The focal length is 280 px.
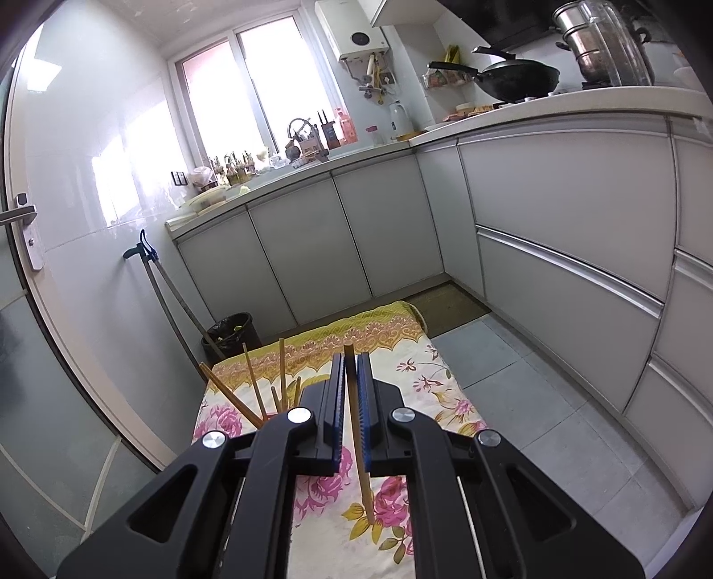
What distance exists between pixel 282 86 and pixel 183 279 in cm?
145.3

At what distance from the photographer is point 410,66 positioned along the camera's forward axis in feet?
3.811

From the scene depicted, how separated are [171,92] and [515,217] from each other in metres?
2.273

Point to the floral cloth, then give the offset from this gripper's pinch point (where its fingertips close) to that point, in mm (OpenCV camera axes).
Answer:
(428, 374), offset (151, 122, 384)

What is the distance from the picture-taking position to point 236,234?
1.155 meters

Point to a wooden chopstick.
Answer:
[359, 446]

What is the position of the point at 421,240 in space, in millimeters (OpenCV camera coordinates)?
(347, -267, 1313)

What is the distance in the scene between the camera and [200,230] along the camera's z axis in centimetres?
111.5

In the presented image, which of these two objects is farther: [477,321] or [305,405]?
[477,321]

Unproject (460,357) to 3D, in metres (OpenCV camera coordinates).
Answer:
(0.402, 0.231, 0.941)

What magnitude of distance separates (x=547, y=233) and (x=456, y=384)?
1.485 ft

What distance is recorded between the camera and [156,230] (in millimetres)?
971

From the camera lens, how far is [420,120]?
1402 mm

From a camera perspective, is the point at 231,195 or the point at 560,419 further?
the point at 231,195

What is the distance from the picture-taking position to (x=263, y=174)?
1597 millimetres

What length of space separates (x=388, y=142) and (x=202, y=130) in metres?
1.322

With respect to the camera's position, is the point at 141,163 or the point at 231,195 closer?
the point at 141,163

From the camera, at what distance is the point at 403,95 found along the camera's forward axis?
1.424 meters

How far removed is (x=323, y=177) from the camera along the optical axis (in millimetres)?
1129
